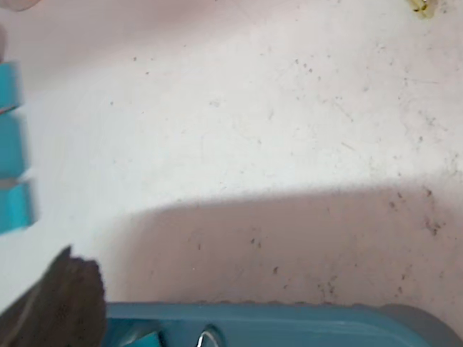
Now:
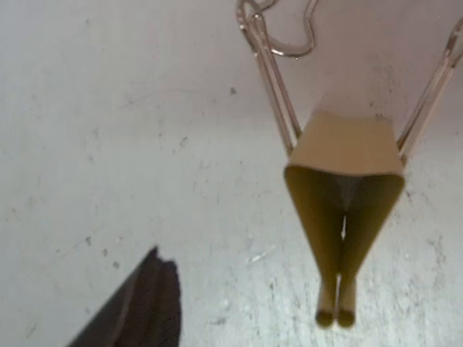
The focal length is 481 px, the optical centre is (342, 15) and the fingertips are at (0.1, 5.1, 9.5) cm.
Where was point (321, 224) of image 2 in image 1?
out of view
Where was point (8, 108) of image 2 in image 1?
[258, 6]
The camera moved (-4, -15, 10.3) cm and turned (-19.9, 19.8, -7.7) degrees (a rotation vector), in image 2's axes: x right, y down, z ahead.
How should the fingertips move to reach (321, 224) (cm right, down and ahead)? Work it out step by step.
Same point in image 1: out of view, so can't triangulate
Depth ~ 10.4 cm
Right of the camera ~ -0.4 cm
Down from the camera ~ 4.2 cm
Offset = (right, down, depth) - fingertips = (-0.4, 4.2, 10.4) - (0.1, 5.1, 9.5) = (-0.5, -0.9, 0.9) cm
Would the fingertips close on that exact spot? maybe
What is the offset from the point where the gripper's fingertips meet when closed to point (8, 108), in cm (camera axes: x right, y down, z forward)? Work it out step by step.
Same point in image 1: (258, 6)
Lens distortion: small
With the camera's turn undone = (258, 6) rotated by (19.9, -19.8, 7.7) degrees = (66, -212)
Disparity in y = -212 - 108 = -320 px
Pixels from centre = -212 - 15 = -227 px
Depth = (focal length * move down - pixels from centre * move ahead) / disparity = (481 * (-15) - (-227) * 10.3) / (-320) = (-7215 - (-2338.1)) / (-320) = -4876.9 / (-320) = 15.2 cm
Right of the camera ~ -10.6 cm
Down from the camera ~ 2.7 cm
Offset = (right, down, depth) - fingertips = (-10.6, 2.7, 15.2) - (0.1, 5.1, 9.5) = (-10.7, -2.4, 5.7) cm
Would the fingertips close on that exact spot? no
